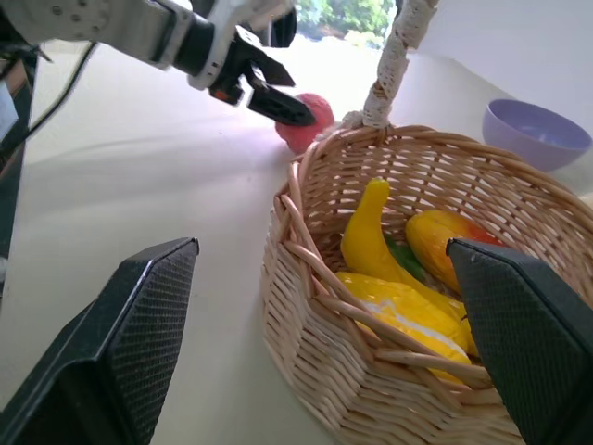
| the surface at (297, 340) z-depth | 17.4 centimetres |
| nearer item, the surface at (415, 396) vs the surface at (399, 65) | The surface at (415, 396) |
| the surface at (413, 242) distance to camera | 27.5 centimetres |
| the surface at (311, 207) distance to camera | 25.0 centimetres |
